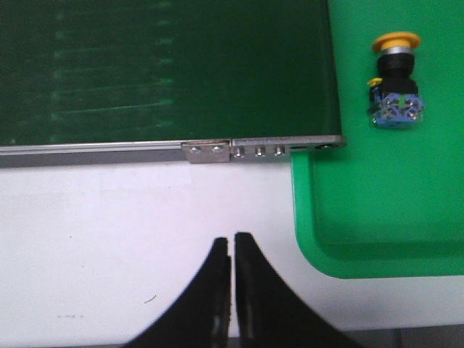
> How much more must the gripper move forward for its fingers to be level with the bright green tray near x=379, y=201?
172 mm.
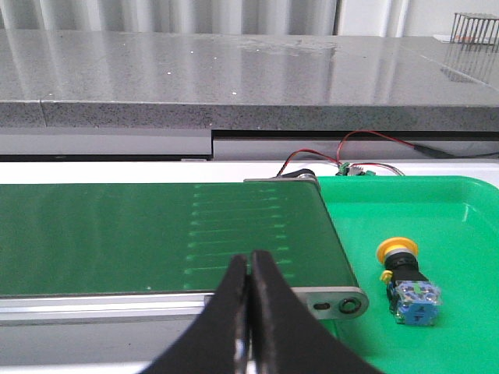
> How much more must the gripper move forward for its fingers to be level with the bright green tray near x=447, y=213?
298 mm.
